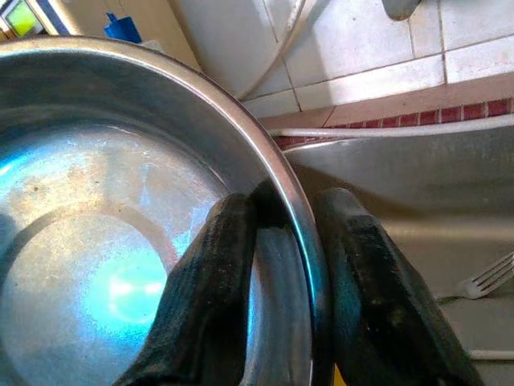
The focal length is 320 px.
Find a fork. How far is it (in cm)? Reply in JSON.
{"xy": [486, 277], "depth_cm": 32.0}
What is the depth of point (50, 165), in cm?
12.1
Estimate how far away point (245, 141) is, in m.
0.080
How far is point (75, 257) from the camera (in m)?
0.118
